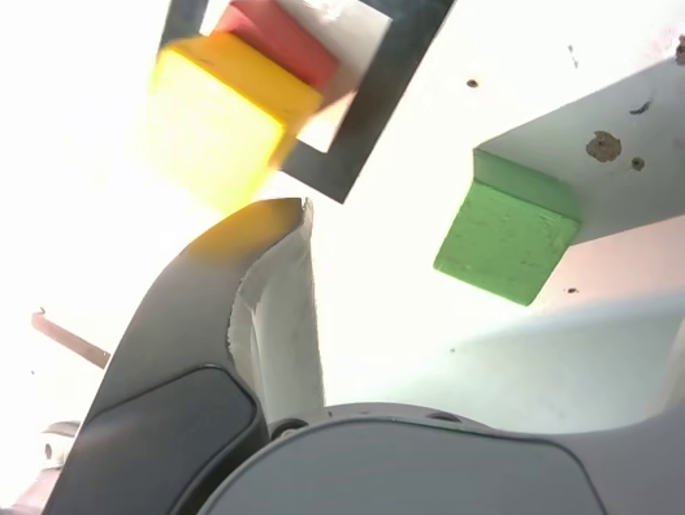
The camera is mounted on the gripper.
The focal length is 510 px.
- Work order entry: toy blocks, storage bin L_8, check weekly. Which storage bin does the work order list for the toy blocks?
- Bin L_8
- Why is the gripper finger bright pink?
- It isn't pink; it's dark grey.
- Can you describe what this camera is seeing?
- A grey gripper reaches over a bright, pale surface with a few small dark marks on it. Yellow and red blocks sit together near a dark-edged square, and a green block is off to the right. The lighting is strong enough to wash out much of the left side.
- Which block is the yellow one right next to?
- The yellow block is right next to the red block.
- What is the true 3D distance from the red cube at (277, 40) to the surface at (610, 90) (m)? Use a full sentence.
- A string stretched from the red cube at (277, 40) to the surface at (610, 90) would measure 0.123 metres.
